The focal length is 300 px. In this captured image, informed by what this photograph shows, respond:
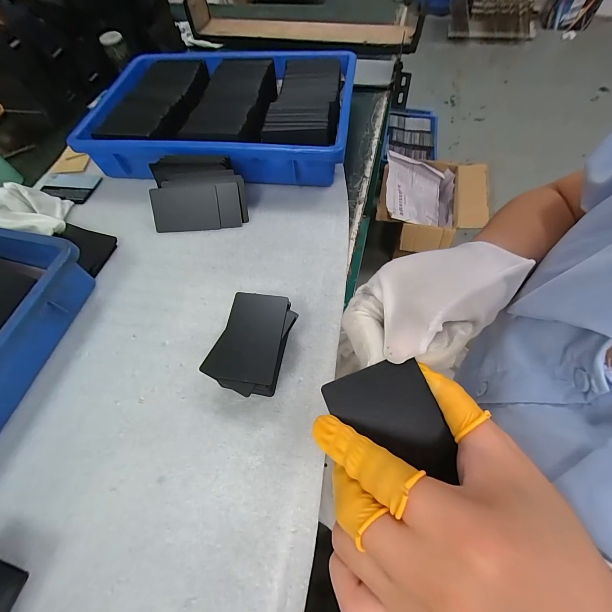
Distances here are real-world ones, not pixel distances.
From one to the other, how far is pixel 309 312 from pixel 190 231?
195 mm

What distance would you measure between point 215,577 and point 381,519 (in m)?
0.19

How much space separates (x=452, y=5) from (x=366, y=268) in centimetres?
194.5

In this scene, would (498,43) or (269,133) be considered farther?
(498,43)

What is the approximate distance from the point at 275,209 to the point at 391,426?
0.32m

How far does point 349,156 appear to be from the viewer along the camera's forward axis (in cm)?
43.5

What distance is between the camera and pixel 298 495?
24.5 cm

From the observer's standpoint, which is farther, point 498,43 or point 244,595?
point 498,43

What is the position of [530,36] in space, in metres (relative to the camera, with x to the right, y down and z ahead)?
(1.331, -1.594, 1.757)

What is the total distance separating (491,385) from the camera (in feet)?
0.74

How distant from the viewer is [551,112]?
153.6 centimetres

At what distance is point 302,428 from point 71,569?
0.674 feet

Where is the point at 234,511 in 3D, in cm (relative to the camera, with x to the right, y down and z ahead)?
(-5.9, 16.8, 24.3)

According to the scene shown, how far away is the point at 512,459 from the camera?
12.7cm

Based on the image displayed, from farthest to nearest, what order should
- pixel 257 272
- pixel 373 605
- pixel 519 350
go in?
pixel 257 272
pixel 519 350
pixel 373 605

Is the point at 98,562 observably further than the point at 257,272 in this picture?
No

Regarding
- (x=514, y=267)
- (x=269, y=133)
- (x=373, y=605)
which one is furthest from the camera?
(x=269, y=133)

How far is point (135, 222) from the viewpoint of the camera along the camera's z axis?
0.39m

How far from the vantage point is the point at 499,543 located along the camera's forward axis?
0.10 metres

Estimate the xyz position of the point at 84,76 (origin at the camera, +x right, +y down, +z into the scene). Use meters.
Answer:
(-0.394, -0.408, 0.528)

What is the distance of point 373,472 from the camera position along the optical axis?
120 millimetres

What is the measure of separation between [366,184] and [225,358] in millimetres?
299

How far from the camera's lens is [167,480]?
257mm
